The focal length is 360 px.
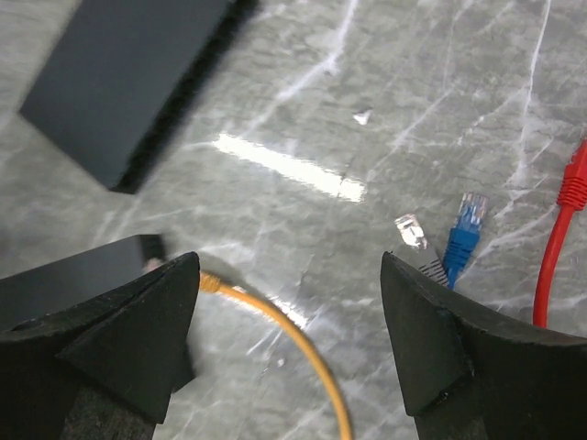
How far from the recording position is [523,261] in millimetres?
194

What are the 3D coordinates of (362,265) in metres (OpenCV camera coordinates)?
(0.037, 0.028, 0.214)

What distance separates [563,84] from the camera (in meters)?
0.193

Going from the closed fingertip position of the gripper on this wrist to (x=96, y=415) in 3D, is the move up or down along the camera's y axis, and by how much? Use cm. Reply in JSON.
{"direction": "down", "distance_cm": 2.4}

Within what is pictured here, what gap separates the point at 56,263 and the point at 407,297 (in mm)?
233

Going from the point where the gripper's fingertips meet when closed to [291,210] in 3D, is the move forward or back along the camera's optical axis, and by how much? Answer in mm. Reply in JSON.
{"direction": "forward", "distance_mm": 77}

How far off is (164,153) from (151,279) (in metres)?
0.160

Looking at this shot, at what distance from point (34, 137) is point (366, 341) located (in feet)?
0.948

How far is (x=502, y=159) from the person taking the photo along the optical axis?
0.651ft

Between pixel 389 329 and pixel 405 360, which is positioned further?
pixel 389 329

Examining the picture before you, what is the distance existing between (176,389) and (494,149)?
237 mm

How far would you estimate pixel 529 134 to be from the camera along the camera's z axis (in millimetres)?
196

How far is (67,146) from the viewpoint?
9.42 inches

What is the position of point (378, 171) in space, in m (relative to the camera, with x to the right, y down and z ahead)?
(0.046, -0.027, 0.214)

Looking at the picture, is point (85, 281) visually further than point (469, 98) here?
Yes

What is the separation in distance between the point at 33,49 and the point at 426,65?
0.296 metres

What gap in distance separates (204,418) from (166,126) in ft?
0.638

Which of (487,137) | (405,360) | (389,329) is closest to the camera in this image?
(405,360)

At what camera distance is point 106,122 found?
0.762ft

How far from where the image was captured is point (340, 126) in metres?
0.221

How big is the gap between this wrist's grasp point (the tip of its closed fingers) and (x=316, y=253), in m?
0.074

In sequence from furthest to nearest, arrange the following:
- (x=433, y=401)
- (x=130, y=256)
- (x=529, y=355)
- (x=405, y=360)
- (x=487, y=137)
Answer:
(x=130, y=256) > (x=487, y=137) > (x=405, y=360) > (x=433, y=401) > (x=529, y=355)

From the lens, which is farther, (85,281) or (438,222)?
(85,281)

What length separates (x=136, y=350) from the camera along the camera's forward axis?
0.307 feet

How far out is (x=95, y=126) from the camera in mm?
234

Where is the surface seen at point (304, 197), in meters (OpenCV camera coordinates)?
(0.003, -0.013, 0.225)

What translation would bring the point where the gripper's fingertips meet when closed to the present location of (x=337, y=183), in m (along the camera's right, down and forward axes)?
(0.028, -0.039, 0.071)
